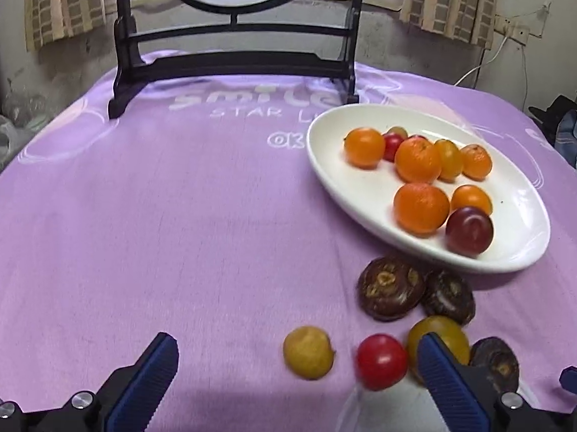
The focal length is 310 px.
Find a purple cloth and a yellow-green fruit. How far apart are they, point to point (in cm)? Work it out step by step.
Purple cloth: pixel (185, 218), depth ≈ 22.8 cm
Yellow-green fruit: pixel (308, 351), depth ≈ 15.0 cm
Gap in the image plane ≈ 12.0 cm
Depth gap = 22.8 − 15.0 = 7.8 cm
Total distance = √(gap in the image plane² + depth gap²) = √(12.0² + 7.8²) = 14.3 cm
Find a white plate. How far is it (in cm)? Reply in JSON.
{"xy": [364, 193], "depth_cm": 25.6}
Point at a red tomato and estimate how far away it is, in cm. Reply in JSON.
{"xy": [380, 360], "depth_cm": 14.8}
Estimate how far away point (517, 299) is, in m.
0.20
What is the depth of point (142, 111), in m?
0.35
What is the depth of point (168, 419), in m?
0.14
